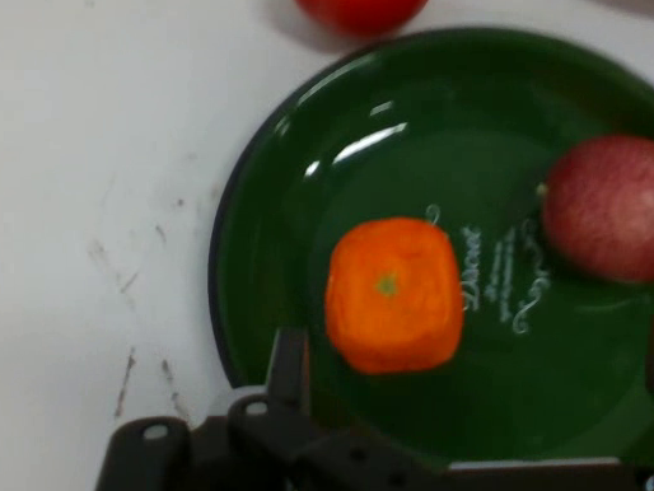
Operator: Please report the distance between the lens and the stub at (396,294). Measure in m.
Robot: 0.290 metres from the camera.
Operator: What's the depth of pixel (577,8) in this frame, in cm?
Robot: The depth is 38.0 centimetres.
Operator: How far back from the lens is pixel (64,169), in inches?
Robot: Somewhere near 14.5 inches.
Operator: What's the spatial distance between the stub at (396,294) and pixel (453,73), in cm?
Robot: approx 12.0 centimetres
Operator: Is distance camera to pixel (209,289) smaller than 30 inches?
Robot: Yep.
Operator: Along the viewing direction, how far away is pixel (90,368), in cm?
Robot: Maybe 34.1 centimetres.
